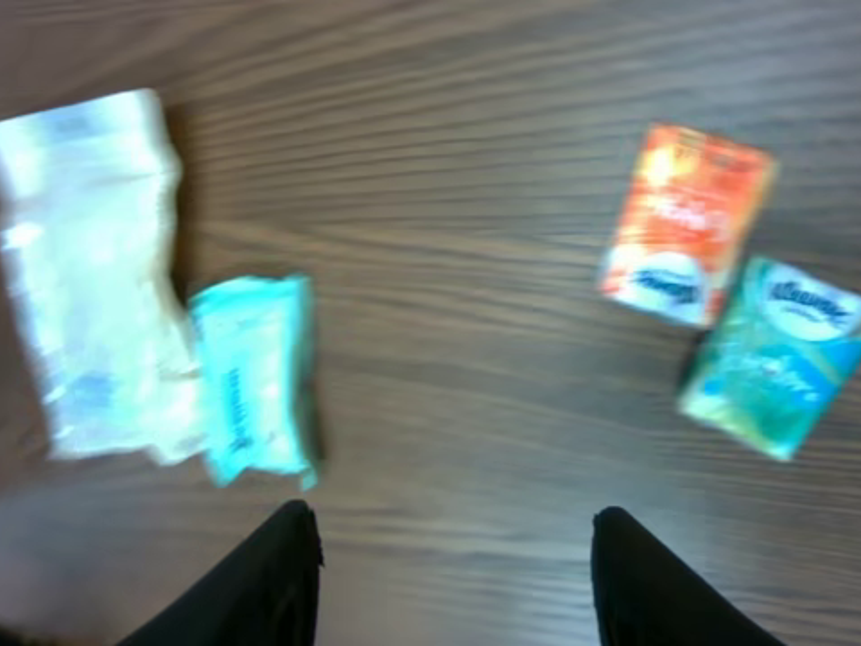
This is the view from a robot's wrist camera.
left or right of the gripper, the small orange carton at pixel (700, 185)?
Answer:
Right.
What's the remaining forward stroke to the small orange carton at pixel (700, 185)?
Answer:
16.6 centimetres.
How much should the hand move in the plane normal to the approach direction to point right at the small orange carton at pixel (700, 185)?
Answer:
Right by 9.2 centimetres and up by 2.3 centimetres.
